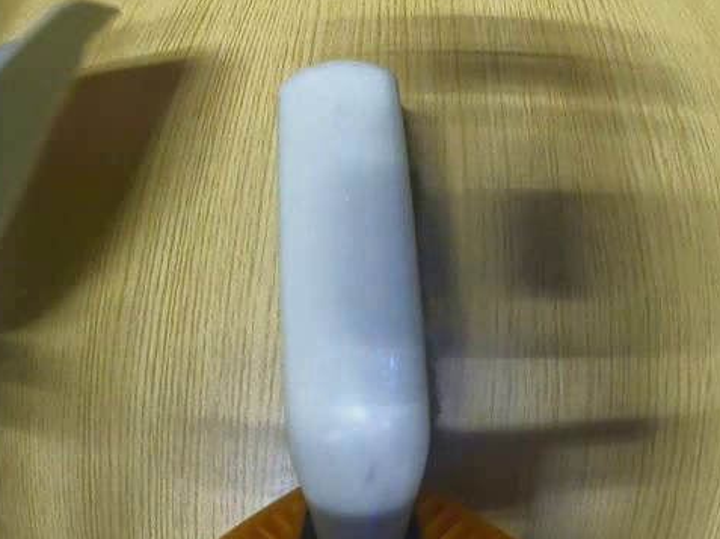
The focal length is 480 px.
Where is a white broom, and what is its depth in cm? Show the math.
Pixel: (349, 304)
Edge pixels: (287, 434), (430, 426)
Size in pixels = √((430 − 287)² + (434 − 426)²) = 143 px
Physical size ≈ 3.3 cm
Depth = focal length × physical size ÷ size in pixels = 480 × 3.3 ÷ 143 = 11.1 cm
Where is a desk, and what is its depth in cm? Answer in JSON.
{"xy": [658, 183], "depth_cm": 13.8}
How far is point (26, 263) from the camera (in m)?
0.173
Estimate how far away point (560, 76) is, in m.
0.151
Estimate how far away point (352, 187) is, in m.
0.112
